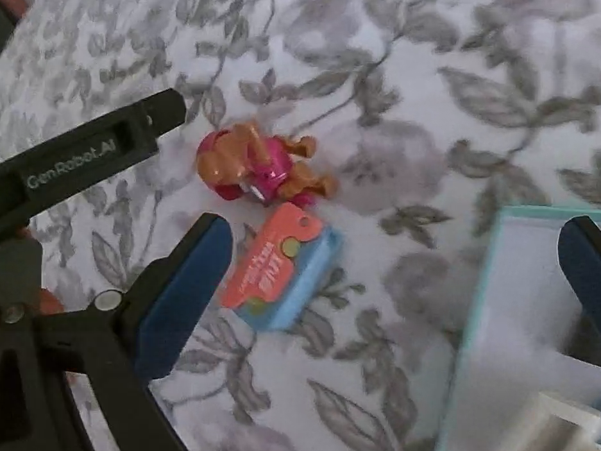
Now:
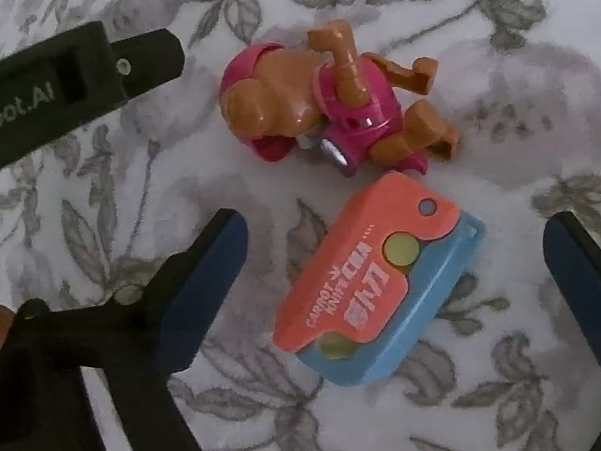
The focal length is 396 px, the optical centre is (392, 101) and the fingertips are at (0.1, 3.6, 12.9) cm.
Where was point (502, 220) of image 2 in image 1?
[360, 234]
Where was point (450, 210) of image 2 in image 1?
[316, 223]
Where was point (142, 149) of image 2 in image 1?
[151, 196]
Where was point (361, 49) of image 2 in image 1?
[277, 131]
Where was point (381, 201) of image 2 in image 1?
[279, 219]
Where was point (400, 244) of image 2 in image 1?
[290, 243]
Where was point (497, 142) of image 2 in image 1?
[359, 185]
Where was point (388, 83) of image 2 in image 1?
[285, 152]
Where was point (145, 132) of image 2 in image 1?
[152, 184]
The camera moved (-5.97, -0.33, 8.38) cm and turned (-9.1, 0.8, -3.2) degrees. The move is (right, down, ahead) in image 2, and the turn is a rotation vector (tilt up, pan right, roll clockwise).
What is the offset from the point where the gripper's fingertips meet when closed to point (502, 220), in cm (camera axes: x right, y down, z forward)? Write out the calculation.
Match in image 1: (360, 234)
Lens distortion: small
Corrected for the turn = (360, 234) rotated by (9.1, -0.8, 3.2) degrees = (350, 165)
Disparity in x = 350 - 502 = -152 px
Pixels from centre = 350 - 392 = -42 px
Depth = (focal length * move right - pixels from centre * move ahead) / disparity = (396 * (-5.97) - (-42) * 8.38) / (-152) = (-2364.12 - (-351.96)) / (-152) = -2012.16 / (-152) = 13.2 cm
Right of the camera ≈ 3.9 cm
Down from the camera ≈ 4.2 cm
From the fingertips = (right, down, depth) - fingertips = (3.9, 4.2, 13.2) - (0.1, 3.6, 12.9) = (3.8, 0.6, 0.3) cm
Would the fingertips close on that exact spot? maybe
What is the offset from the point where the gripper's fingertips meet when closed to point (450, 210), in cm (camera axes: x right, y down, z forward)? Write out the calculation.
Match in image 1: (316, 223)
Lens distortion: small
Corrected for the turn = (316, 223) rotated by (9.1, -0.8, 3.2) degrees = (308, 153)
Disparity in x = 308 - 450 = -142 px
Pixels from centre = 308 - 392 = -84 px
Depth = (focal length * move right - pixels from centre * move ahead) / disparity = (396 * (-5.97) - (-84) * 8.38) / (-142) = (-2364.12 - (-703.92)) / (-142) = -1660.2 / (-142) = 11.7 cm
Right of the camera = (x - centre x) * depth / focal length = (450 - 392) * 11.7 / 396 = 1.7 cm
Down from the camera = (y - centre y) * depth / focal length = (210 - 101) * 11.7 / 396 = 3.2 cm
From the fingertips = (right, down, depth) - fingertips = (1.7, 3.2, 11.7) - (0.1, 3.6, 12.9) = (1.6, -0.4, -1.2) cm
Would the fingertips close on that exact spot? yes
